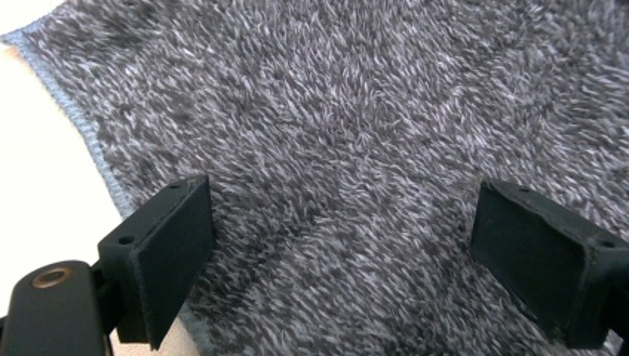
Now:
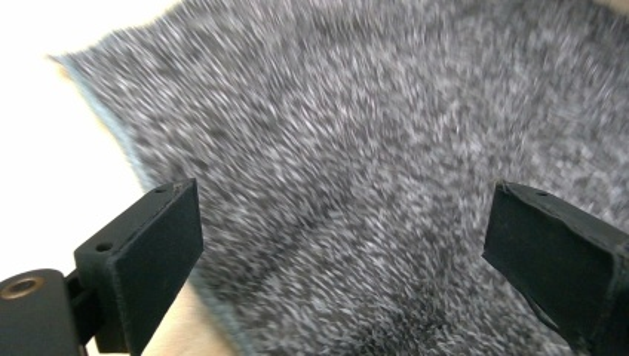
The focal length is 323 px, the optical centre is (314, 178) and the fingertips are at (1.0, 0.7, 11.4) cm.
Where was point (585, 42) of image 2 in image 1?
out of view
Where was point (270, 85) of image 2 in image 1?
[242, 50]
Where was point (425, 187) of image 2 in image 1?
[423, 188]
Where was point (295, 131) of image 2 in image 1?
[276, 115]
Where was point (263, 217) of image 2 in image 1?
[243, 220]
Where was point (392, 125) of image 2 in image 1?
[386, 112]
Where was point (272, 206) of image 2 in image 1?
[253, 208]
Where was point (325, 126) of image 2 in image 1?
[311, 110]
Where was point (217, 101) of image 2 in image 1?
[180, 78]
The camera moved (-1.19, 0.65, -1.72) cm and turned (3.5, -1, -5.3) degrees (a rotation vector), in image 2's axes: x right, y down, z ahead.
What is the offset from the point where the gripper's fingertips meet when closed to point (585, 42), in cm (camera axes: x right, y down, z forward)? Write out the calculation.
Same point in image 1: out of view, so can't triangulate
Estimated depth ≈ 17.1 cm
Right of the camera ≈ 14.5 cm
Down from the camera ≈ -7.3 cm
From the fingertips = (right, down, depth) - fingertips = (14.5, -7.3, 17.1) - (1.0, 0.7, 11.4) = (13.5, -8.0, 5.7) cm
If I closed now, would that point be between the fingertips? no
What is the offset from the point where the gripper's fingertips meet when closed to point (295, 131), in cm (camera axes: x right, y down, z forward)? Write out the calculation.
Same point in image 1: (276, 115)
Lens distortion: small
Corrected for the turn = (276, 115) rotated by (-3.5, 1, 5.3) degrees = (287, 132)
Shift in x = 287 - 295 = -8 px, too small to triangulate
Estimated depth ≈ 13.9 cm
Right of the camera = (x - centre x) * depth / focal length = (295 - 314) * 13.9 / 323 = -0.8 cm
Down from the camera = (y - centre y) * depth / focal length = (131 - 178) * 13.9 / 323 = -2.0 cm
From the fingertips = (right, down, depth) - fingertips = (-0.8, -2.0, 13.9) - (1.0, 0.7, 11.4) = (-1.8, -2.7, 2.5) cm
If I closed now, would that point be between the fingertips? no
